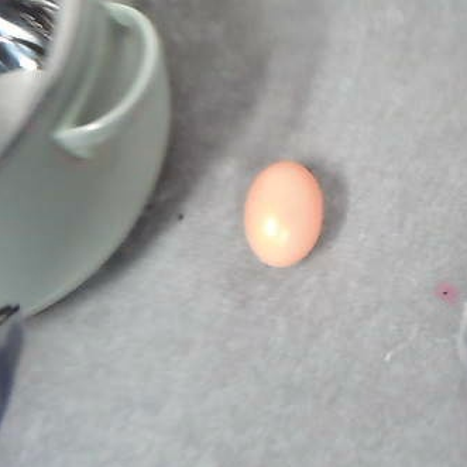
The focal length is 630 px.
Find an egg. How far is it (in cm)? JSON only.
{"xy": [285, 215], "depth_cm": 32.8}
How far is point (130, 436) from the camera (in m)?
0.342
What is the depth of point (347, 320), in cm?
33.7
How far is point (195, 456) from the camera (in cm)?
33.0
